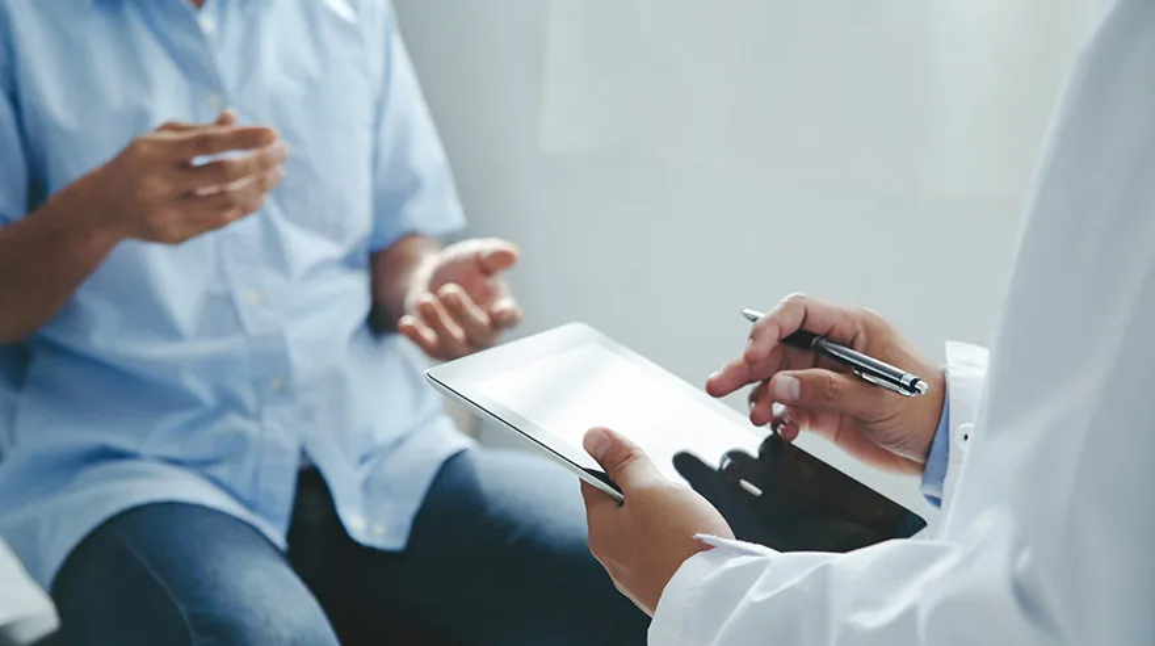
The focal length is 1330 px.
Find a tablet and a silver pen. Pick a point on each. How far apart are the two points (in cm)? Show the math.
Tablet: at (670, 437), depth ≈ 76.0 cm
Silver pen: at (855, 361), depth ≈ 72.5 cm
Offset across the image ≈ 10.8 cm
Depth offset = 76.0 - 72.5 = 3.5 cm
Distance = √(offset across the image² + depth offset²) = √(10.8² + 3.5²) = 11.4 cm
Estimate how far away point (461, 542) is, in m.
0.887
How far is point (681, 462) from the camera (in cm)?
74.3
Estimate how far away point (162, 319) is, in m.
0.872
